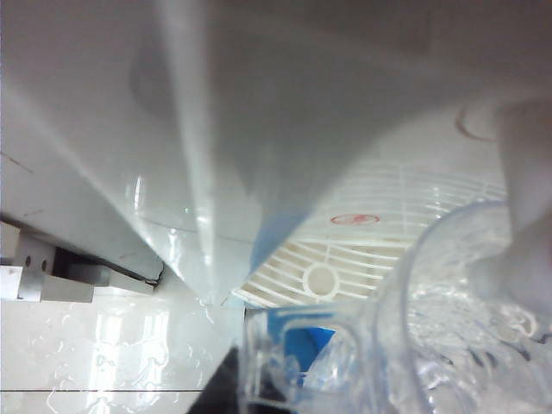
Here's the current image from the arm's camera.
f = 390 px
### What's the camera's distance to pixel (227,360)? Use centimeters.
about 9.0 cm

